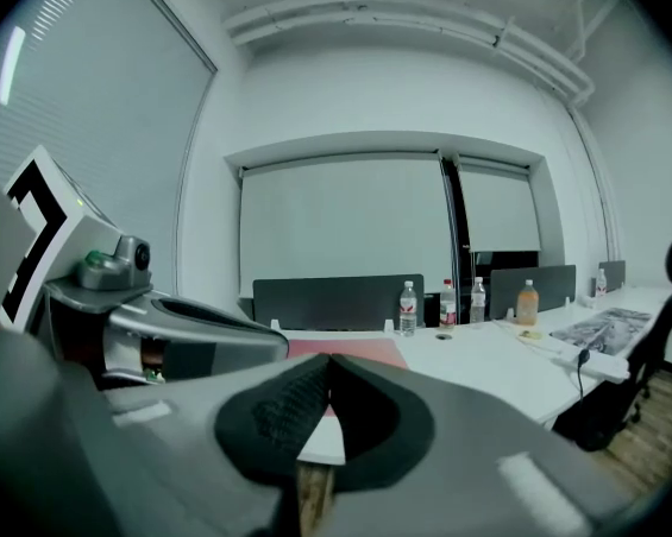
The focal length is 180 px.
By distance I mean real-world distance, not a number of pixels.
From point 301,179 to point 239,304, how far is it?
0.869m

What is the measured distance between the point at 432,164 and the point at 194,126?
135.2 cm

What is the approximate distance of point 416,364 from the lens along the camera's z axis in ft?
1.567

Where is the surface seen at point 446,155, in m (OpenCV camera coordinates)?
(0.712, -0.724, 0.932)

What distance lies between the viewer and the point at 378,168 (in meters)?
0.946

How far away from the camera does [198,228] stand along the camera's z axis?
0.745 metres

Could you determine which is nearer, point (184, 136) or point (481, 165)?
point (184, 136)

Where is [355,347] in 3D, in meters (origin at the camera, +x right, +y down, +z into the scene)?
(0.070, 0.290, 0.627)

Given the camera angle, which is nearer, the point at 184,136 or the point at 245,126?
the point at 184,136

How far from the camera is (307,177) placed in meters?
0.986

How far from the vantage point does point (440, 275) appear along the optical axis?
0.924m

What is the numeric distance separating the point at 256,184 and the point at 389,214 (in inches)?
32.96

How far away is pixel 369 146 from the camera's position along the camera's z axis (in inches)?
36.06

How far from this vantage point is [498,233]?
3.002 ft

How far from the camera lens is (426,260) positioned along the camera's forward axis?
93.1 centimetres

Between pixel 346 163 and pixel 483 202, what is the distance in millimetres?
903

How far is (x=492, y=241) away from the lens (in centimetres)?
92.0

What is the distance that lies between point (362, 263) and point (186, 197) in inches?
37.20

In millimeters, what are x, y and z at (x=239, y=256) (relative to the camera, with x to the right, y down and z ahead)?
(-606, -77, 1047)

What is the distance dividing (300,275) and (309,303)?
248 millimetres
